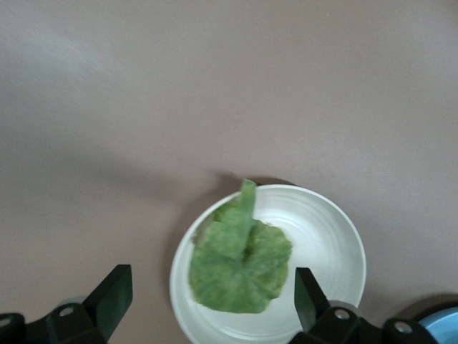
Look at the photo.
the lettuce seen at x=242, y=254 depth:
27.7 centimeters
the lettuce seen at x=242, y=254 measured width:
9.9 centimeters
